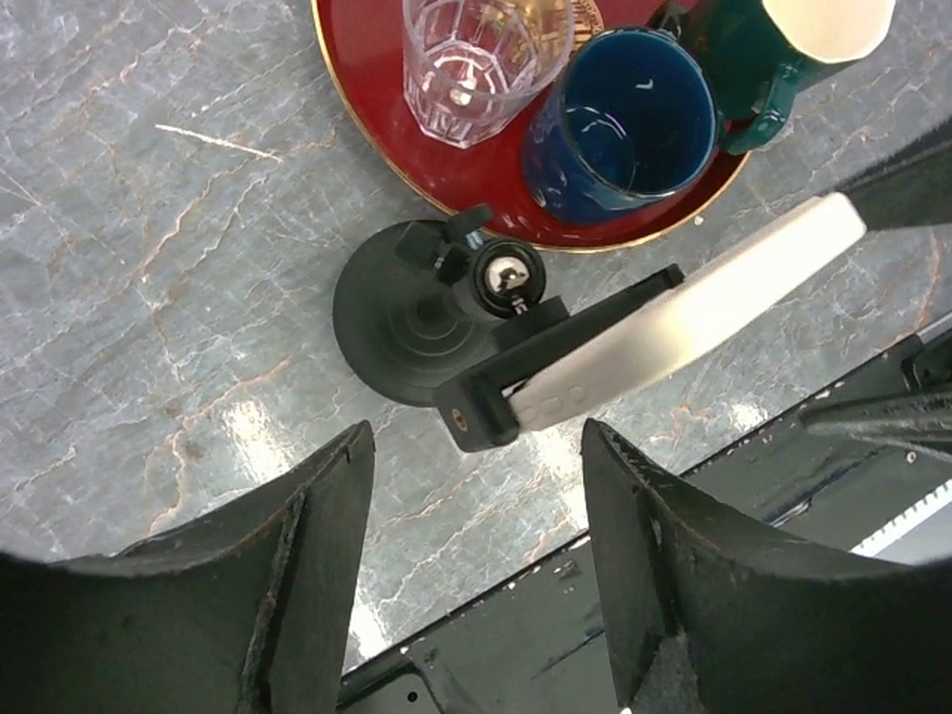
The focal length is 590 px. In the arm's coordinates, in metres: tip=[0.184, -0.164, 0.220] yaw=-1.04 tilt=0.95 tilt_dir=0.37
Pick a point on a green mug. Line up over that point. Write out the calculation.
Green mug: pixel (762, 51)
Going straight down, the gripper lands at: (460, 426)
Gap right in the picture ≈ 0.174 m
Gap up in the picture ≈ 0.184 m
Picture right, in the arm's axes = (cos(yaw), sin(yaw)) = (cos(-1.04), sin(-1.04)) = (0.506, -0.862)
Picture up, in the arm's axes = (-sin(yaw), cos(yaw)) = (0.862, 0.506)
Move = gap right · picture right + gap up · picture up = 0.174 · (0.506, -0.862) + 0.184 · (0.862, 0.506) = (0.247, -0.057) m
New position = tip + move = (0.184, -0.164) + (0.247, -0.057) = (0.431, -0.221) m
Length of the move = √(0.247² + (-0.057)²) = 0.253 m
Lined up already (within 0.02 m)? 0.253 ≥ 0.02, so no
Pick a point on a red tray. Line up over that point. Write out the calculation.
Red tray: pixel (359, 30)
Going straight down, the gripper lands at: (460, 426)
Gap right in the picture ≈ -0.030 m
Gap up in the picture ≈ 0.226 m
Picture right, in the arm's axes = (cos(yaw), sin(yaw)) = (cos(-1.04), sin(-1.04)) = (0.506, -0.862)
Picture up, in the arm's axes = (-sin(yaw), cos(yaw)) = (0.862, 0.506)
Move = gap right · picture right + gap up · picture up = -0.030 · (0.506, -0.862) + 0.226 · (0.862, 0.506) = (0.180, 0.140) m
New position = tip + move = (0.184, -0.164) + (0.180, 0.140) = (0.364, -0.024) m
Length of the move = √(0.180² + 0.140²) = 0.228 m
Lined up already (within 0.02 m)? 0.228 ≥ 0.02, so no
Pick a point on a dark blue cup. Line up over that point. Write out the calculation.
Dark blue cup: pixel (622, 133)
Going straight down, the gripper lands at: (460, 426)
Gap right in the picture ≈ 0.135 m
Gap up in the picture ≈ 0.173 m
Picture right, in the arm's axes = (cos(yaw), sin(yaw)) = (cos(-1.04), sin(-1.04)) = (0.506, -0.862)
Picture up, in the arm's axes = (-sin(yaw), cos(yaw)) = (0.862, 0.506)
Move = gap right · picture right + gap up · picture up = 0.135 · (0.506, -0.862) + 0.173 · (0.862, 0.506) = (0.217, -0.029) m
New position = tip + move = (0.184, -0.164) + (0.217, -0.029) = (0.401, -0.193) m
Length of the move = √(0.217² + (-0.029)²) = 0.219 m
Lined up already (within 0.02 m)? 0.219 ≥ 0.02, so no
